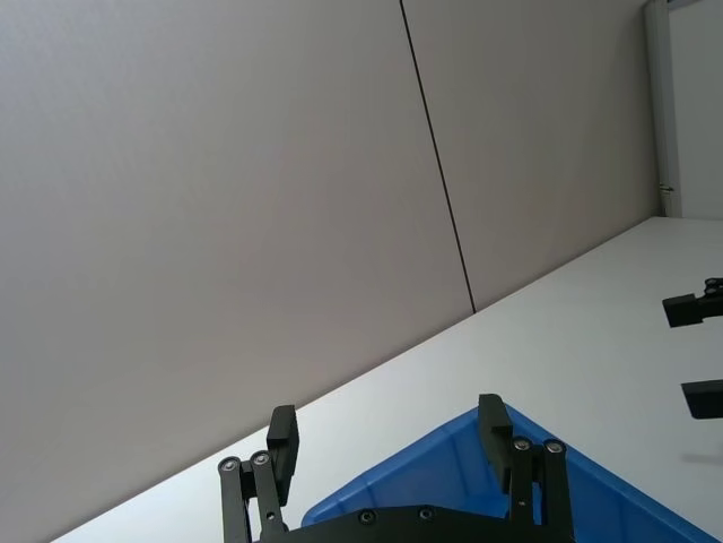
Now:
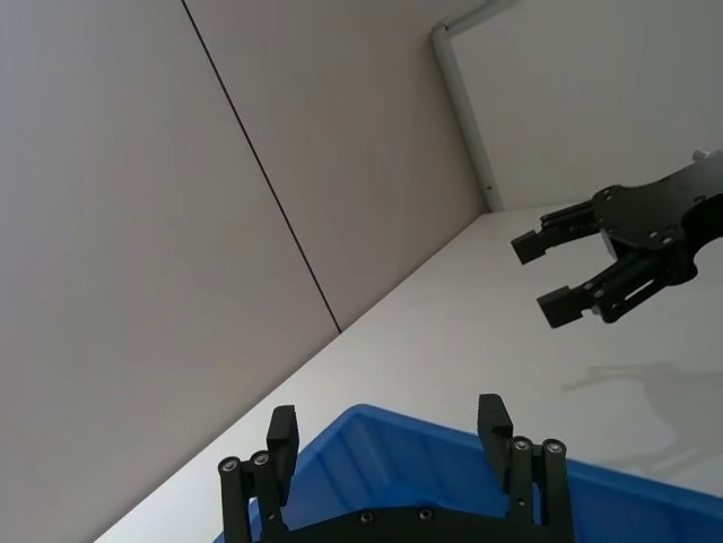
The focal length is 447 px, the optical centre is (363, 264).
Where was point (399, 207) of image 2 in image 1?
[561, 196]
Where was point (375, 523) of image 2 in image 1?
on the gripper
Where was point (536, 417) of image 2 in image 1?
[677, 463]
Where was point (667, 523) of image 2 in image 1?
out of view
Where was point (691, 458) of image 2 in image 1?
out of view
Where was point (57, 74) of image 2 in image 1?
[275, 38]
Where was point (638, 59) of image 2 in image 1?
out of view
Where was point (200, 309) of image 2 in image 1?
[355, 266]
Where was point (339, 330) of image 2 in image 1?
[474, 310]
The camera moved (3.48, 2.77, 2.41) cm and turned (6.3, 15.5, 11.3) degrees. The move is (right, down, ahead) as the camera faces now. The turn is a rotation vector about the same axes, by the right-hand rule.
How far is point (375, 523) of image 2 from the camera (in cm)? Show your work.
Same point in image 1: it moves with the camera, so can't triangulate
Depth ~ 12.3 cm
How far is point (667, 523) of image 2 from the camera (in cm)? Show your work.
Same point in image 1: out of view, so can't triangulate
Depth ~ 19.1 cm
